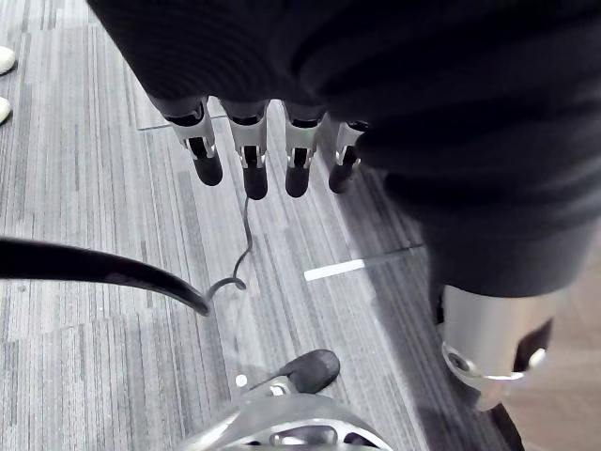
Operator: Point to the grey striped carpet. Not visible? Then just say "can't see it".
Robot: x=94, y=234
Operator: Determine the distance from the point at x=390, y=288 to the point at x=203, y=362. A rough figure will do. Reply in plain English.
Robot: About 40 cm apart.
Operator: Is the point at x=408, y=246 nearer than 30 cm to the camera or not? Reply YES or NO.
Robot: NO.
